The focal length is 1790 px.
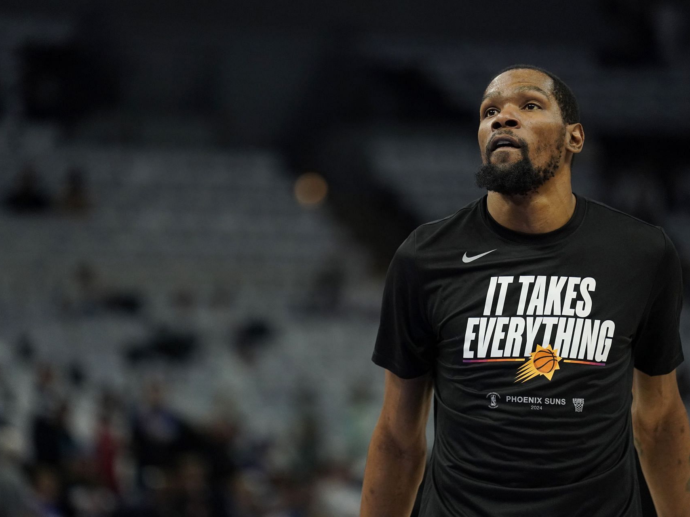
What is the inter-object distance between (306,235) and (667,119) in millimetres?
6577

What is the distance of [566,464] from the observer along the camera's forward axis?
2.94 metres

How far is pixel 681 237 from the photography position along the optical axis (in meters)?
22.0

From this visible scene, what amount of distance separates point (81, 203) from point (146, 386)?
25.0 feet

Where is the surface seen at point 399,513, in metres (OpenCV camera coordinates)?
(0.10, 0.48, 3.37)

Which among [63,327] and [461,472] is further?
[63,327]

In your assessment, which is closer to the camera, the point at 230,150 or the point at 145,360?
the point at 145,360

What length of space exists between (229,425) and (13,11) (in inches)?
560

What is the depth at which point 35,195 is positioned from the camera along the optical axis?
20469 millimetres

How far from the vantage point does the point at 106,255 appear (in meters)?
20.1

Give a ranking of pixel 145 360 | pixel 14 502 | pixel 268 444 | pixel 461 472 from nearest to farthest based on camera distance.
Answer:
pixel 461 472, pixel 14 502, pixel 268 444, pixel 145 360

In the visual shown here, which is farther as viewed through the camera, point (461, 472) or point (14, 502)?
point (14, 502)

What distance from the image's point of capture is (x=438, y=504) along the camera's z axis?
3.14 metres

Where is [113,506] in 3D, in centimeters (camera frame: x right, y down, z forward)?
(-150, 160, 1156)

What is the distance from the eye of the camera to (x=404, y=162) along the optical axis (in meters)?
24.6

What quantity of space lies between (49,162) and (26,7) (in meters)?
4.67

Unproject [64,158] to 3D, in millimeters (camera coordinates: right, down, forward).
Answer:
(-3528, -1251, 22453)

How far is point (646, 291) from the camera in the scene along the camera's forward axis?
10.3 ft

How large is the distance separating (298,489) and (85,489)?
1.39 m

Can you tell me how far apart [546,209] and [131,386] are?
12.1 meters

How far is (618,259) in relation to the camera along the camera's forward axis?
316cm

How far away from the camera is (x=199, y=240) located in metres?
21.2

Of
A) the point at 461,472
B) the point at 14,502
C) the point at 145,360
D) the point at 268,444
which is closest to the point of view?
the point at 461,472
